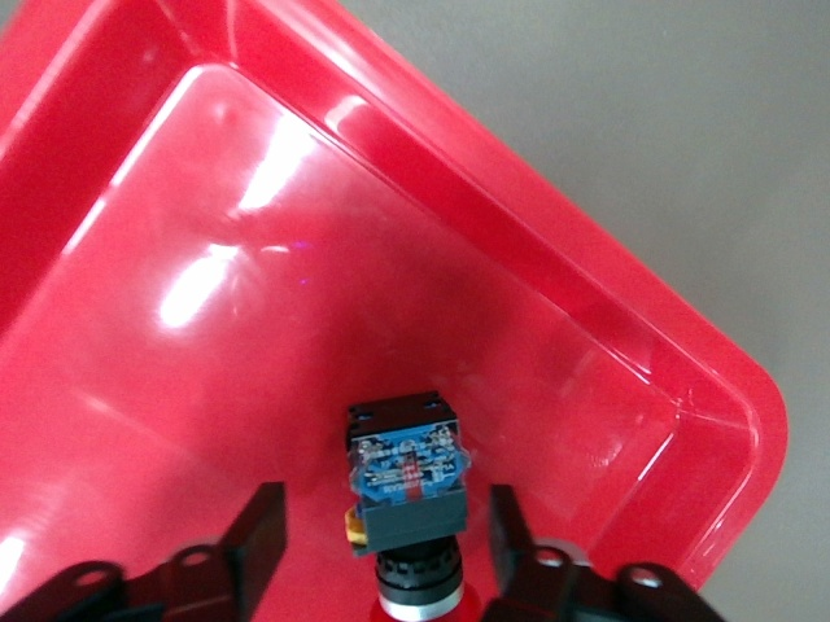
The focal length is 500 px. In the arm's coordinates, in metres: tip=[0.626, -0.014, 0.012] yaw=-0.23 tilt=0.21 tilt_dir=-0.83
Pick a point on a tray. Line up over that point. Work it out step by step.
Tray: at (305, 454)
Spot straight below the gripper: (387, 506)
Offset right in the picture ≈ -0.026 m
Offset up in the picture ≈ 0.013 m
Picture right, in the arm's axes = (cos(yaw), sin(yaw)) = (cos(-0.23), sin(-0.23)) = (0.974, -0.228)
Picture up, in the arm's axes = (-sin(yaw), cos(yaw)) = (0.228, 0.974)
Move = offset right × picture right + offset up × picture up = -0.026 × (0.974, -0.228) + 0.013 × (0.228, 0.974) = (-0.022, 0.019) m
Target = tip + move = (0.626, -0.014) + (-0.022, 0.019) = (0.604, 0.005) m
Distance to move = √((-0.022)² + 0.019²) = 0.029 m
Lined up before moving (within 0.02 m)? 0.029 ≥ 0.02, so no
